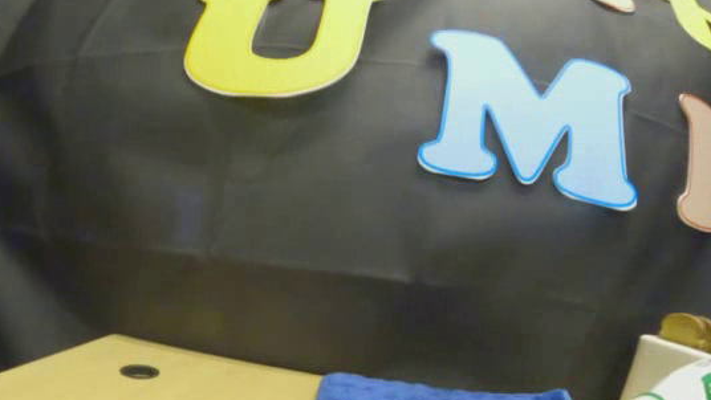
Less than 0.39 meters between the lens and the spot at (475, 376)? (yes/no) No
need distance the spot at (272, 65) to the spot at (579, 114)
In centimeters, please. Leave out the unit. 56.8
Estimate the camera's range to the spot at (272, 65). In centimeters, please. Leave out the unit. 73.7
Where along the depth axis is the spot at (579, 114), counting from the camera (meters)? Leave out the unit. 0.737
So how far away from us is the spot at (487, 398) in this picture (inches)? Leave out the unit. 22.0
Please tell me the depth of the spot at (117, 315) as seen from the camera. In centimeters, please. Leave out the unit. 71.4
